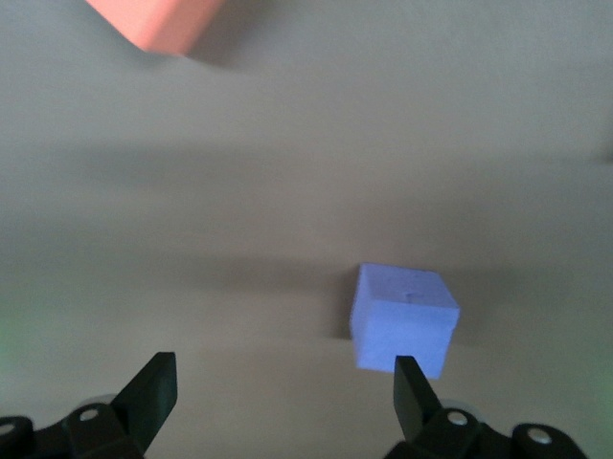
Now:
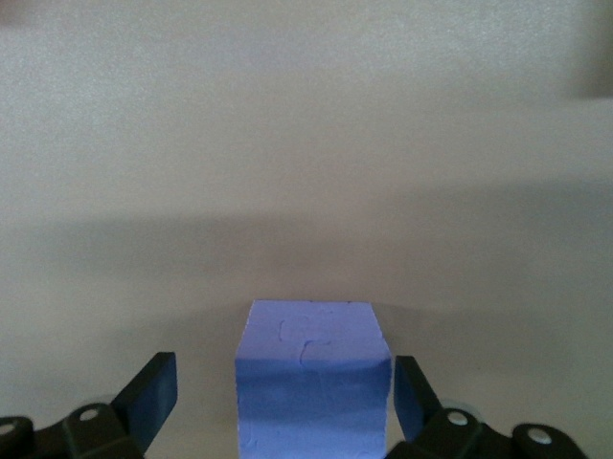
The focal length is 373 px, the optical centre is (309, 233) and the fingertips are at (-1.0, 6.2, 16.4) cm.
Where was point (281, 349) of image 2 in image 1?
[393, 296]
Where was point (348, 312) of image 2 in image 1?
[425, 277]
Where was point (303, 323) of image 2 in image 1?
[403, 283]
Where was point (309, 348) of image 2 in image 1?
[410, 298]
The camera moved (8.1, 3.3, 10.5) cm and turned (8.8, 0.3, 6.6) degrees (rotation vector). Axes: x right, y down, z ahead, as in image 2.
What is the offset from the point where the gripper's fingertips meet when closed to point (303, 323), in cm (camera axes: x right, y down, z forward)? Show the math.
In image 1: (403, 283)
Lens distortion: small
Corrected for the turn = (403, 283) rotated by (-8.8, -0.3, -6.6) degrees = (412, 331)
Disparity in x = 412 - 303 = 109 px
Pixels from centre = 412 - 309 = 103 px
Depth = (focal length · move right - pixels from centre · move ahead) / disparity = (373 · 8.1 - 103 · 10.5) / 109 = (3021.3 - 1081.5) / 109 = 1939.8 / 109 = 17.8 cm
Right of the camera = (x - centre x) · depth / focal length = (303 - 309) · 17.8 / 373 = -0.3 cm
Down from the camera = (y - centre y) · depth / focal length = (323 - 233) · 17.8 / 373 = 4.3 cm
From the fingertips = (right, down, depth) - fingertips = (-0.3, 4.3, 17.8) - (-1.0, 6.2, 16.4) = (0.7, -1.9, 1.4) cm
If I closed now, would that point be between the fingertips? no
